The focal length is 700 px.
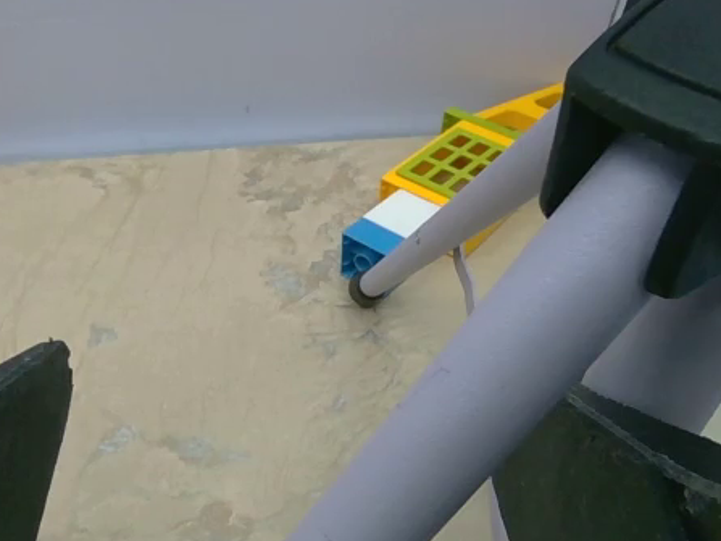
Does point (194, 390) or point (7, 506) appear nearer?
point (7, 506)

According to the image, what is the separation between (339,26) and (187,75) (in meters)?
0.114

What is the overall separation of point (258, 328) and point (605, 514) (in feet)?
0.987

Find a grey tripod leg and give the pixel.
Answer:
(479, 375)

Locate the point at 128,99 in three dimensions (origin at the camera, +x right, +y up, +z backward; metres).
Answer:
(-0.172, 0.126, -0.498)

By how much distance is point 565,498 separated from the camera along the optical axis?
4.21 inches

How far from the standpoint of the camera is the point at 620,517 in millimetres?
90

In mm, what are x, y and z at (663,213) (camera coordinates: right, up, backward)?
(40, 8, -100)

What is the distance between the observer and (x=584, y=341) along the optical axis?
103 mm

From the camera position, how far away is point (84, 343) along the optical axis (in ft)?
1.190

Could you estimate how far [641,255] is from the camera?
101 mm

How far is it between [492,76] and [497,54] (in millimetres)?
18

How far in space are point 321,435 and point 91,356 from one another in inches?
5.12

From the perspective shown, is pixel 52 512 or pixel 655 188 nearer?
pixel 655 188

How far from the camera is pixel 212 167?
49.3 cm

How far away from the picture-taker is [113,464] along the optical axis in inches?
12.25

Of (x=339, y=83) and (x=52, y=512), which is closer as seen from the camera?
(x=52, y=512)

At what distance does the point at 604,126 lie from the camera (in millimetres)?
104
